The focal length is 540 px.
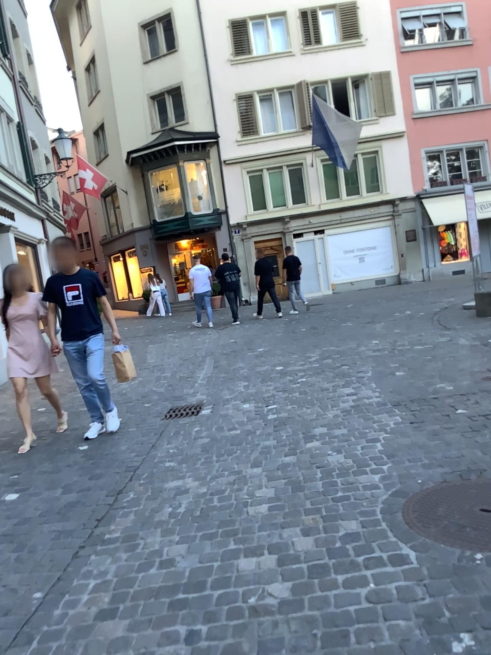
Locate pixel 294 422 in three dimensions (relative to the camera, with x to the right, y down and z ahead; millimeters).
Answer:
(395, 809, 4320)

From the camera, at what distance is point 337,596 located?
2.01 metres

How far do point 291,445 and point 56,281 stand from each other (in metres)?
2.45

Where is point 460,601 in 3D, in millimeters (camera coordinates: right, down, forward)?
(743, 966, 1870)

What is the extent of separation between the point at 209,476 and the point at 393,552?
59.2 inches

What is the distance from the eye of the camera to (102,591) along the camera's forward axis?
7.65 feet

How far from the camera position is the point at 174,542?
2662 mm

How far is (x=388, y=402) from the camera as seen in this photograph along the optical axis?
14.4 ft

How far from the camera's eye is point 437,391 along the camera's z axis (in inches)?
175

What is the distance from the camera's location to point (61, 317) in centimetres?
467

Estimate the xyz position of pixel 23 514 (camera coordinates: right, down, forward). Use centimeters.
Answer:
(-133, 117, 327)

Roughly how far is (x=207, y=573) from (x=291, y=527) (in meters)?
0.48

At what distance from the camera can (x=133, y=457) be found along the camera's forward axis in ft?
13.3

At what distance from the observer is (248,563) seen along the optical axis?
2.36 metres

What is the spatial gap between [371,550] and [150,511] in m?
1.33

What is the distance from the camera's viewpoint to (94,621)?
2117 mm

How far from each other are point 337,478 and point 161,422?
232cm

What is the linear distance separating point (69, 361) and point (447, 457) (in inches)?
127
